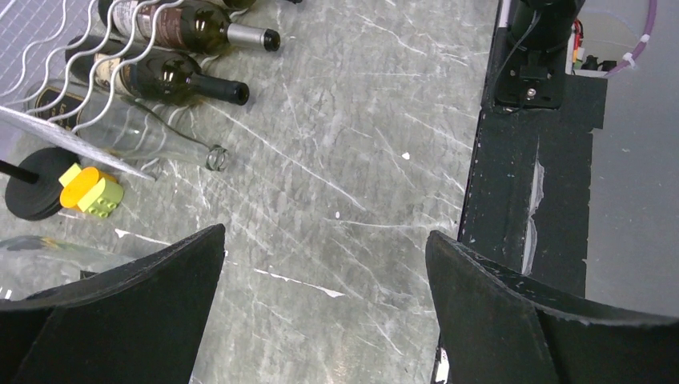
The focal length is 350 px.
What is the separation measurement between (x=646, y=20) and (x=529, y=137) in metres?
0.205

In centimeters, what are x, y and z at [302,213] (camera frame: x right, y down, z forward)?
(-4.3, 2.3, 41.2)

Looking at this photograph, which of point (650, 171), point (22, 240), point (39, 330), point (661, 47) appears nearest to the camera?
point (39, 330)

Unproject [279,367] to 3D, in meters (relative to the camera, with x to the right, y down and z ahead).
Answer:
(-0.061, 0.180, 0.356)

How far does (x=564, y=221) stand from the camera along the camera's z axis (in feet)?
1.127

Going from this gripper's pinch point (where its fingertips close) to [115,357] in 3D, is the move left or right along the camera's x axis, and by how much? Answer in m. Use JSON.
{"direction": "left", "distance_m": 0.043}

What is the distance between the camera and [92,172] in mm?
463

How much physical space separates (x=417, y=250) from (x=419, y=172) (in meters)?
0.090

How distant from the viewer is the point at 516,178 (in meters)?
0.371

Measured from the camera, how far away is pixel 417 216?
381mm

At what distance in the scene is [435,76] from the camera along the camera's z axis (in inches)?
17.33

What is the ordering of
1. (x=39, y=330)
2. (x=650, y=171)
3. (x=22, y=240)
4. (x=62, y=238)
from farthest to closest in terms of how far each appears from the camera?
(x=62, y=238) → (x=650, y=171) → (x=22, y=240) → (x=39, y=330)

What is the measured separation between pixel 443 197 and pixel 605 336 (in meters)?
0.341

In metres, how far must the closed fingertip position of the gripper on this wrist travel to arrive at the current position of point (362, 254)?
0.238

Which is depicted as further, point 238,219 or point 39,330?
point 238,219

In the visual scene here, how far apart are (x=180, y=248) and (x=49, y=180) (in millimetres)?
531

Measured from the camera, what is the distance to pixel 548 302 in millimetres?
74

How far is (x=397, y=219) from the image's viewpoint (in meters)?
0.385

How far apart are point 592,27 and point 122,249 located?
2.142 feet

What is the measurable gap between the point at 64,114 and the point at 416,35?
45.3cm

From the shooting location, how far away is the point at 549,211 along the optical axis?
0.350 meters

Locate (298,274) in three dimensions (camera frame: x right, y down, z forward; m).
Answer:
(-0.045, 0.089, 0.387)

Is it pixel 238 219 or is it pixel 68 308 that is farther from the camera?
pixel 238 219

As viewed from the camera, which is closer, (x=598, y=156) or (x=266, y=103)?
(x=598, y=156)

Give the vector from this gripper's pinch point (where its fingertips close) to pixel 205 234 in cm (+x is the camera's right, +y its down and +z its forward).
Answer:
(-4.4, -0.2, -2.1)

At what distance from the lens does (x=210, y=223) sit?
434mm

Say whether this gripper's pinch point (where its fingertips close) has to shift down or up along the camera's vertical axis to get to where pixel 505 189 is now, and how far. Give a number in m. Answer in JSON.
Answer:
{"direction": "up", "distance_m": 0.023}
